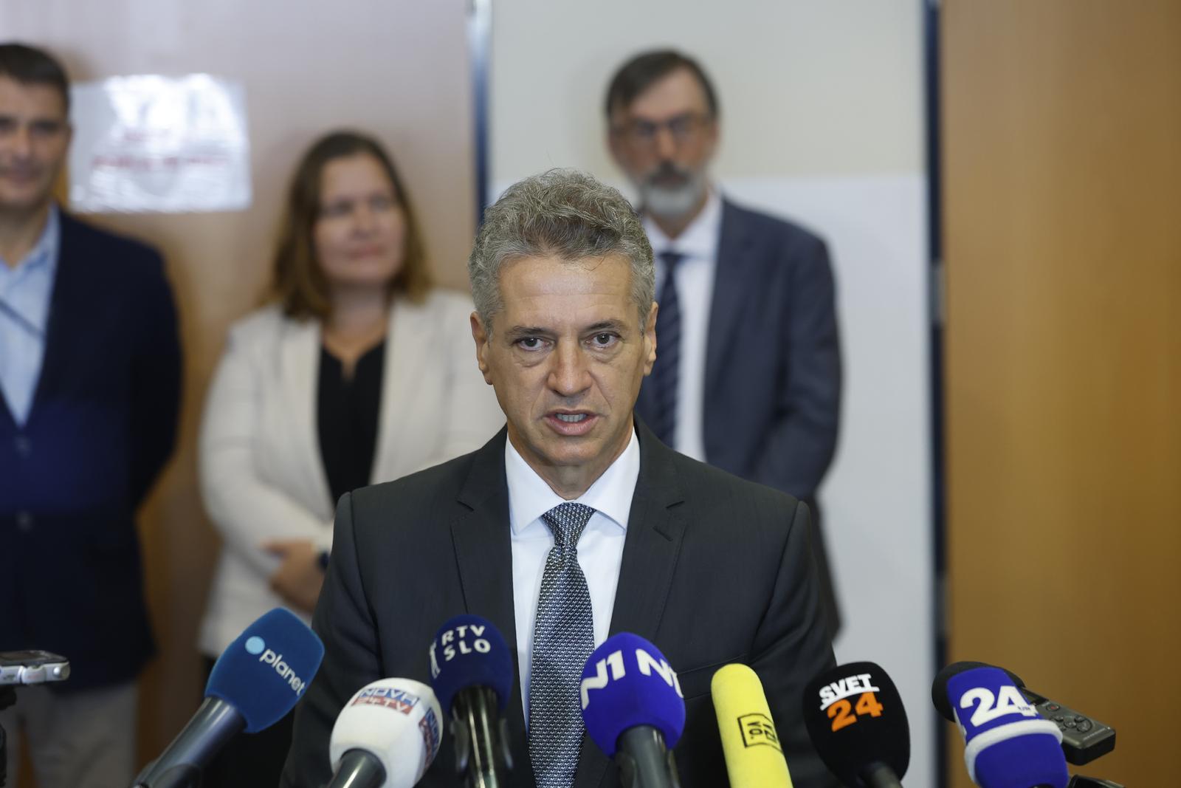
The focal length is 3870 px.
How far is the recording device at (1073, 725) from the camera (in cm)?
285.7
